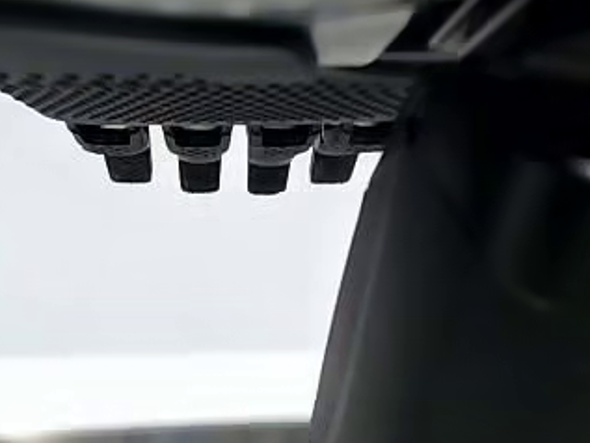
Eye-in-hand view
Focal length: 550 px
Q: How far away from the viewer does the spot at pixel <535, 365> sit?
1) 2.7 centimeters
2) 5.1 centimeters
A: 2)
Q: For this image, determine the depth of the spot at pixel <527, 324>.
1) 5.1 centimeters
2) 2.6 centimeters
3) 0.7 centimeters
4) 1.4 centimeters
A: 1)
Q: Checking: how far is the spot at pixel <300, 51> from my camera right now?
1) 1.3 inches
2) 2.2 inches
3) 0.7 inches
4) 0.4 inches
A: 2)
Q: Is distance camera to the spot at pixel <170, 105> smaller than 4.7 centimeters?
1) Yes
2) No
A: 2)
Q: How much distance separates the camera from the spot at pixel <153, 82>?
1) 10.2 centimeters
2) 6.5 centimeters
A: 2)
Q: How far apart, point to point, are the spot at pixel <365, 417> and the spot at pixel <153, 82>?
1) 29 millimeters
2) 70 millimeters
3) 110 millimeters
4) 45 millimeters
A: 4)
